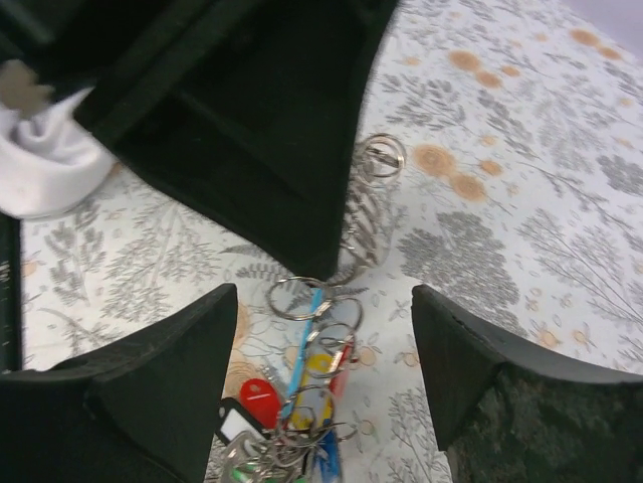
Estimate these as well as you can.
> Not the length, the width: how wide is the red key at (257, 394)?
1.8 cm.
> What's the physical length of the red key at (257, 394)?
2.8 cm.
